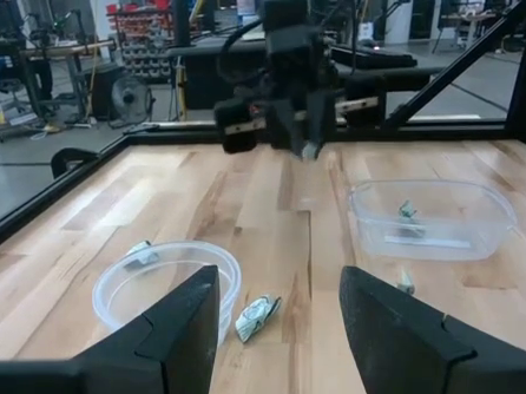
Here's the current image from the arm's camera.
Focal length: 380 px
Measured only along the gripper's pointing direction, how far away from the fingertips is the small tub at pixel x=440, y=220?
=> 28.8 cm
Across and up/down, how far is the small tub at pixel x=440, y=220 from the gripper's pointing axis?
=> right 19.7 cm and down 8.9 cm
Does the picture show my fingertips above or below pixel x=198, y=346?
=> above
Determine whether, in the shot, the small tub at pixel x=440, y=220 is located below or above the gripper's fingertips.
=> above
